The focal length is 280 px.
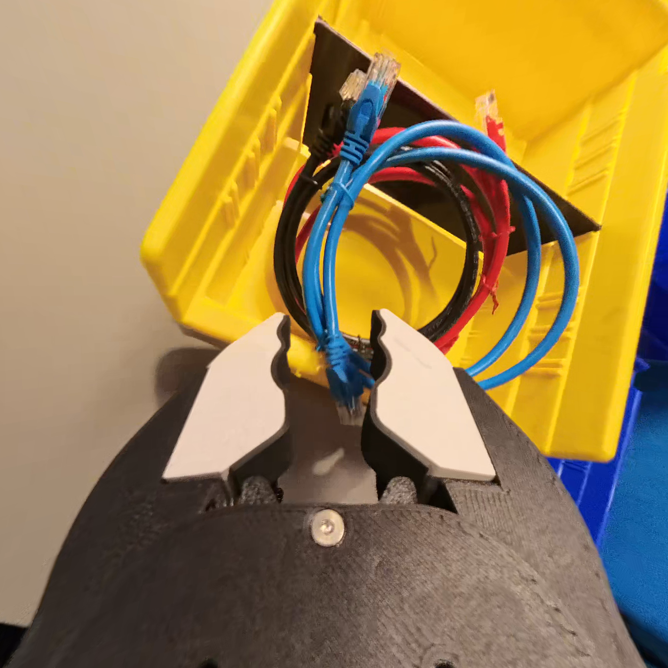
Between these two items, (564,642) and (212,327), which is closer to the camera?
(564,642)

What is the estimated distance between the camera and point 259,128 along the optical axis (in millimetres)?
121

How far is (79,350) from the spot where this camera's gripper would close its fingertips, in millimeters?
147

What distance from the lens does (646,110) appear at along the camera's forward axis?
0.180 m

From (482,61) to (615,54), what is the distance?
0.287 ft

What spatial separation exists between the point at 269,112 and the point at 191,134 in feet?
0.325

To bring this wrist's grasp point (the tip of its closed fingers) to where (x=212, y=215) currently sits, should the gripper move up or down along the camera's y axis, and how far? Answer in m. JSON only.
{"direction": "up", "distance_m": 0.039}

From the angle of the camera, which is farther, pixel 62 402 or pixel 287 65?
pixel 62 402

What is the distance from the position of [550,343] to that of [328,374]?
11.5cm

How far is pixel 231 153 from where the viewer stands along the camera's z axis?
10.8 centimetres

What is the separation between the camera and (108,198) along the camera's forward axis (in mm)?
170

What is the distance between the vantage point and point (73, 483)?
0.156 metres

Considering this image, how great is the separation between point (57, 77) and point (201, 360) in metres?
0.187

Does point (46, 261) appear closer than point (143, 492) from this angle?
No

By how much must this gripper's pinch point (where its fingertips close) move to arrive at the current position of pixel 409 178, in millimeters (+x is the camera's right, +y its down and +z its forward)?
(42, -76, 8)

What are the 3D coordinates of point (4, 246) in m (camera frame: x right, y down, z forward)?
(-0.181, -0.048, 0.154)

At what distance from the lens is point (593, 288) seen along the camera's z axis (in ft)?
0.541

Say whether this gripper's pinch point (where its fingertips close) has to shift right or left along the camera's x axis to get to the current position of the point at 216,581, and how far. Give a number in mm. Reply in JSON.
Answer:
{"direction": "left", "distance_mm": 17}

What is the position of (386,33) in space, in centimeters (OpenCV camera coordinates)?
(4.3, -24.7, 23.0)

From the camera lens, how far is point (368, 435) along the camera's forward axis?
77mm

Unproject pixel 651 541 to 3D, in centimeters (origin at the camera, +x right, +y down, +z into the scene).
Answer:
(35.9, 23.4, 31.6)

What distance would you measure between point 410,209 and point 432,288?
6.5 centimetres

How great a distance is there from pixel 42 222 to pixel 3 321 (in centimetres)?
5.9

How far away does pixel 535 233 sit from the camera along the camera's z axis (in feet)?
0.482

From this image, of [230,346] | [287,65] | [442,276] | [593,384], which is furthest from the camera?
[442,276]

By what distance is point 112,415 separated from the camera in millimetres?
163

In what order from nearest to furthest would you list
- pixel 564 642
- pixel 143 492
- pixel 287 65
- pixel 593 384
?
1. pixel 564 642
2. pixel 143 492
3. pixel 287 65
4. pixel 593 384
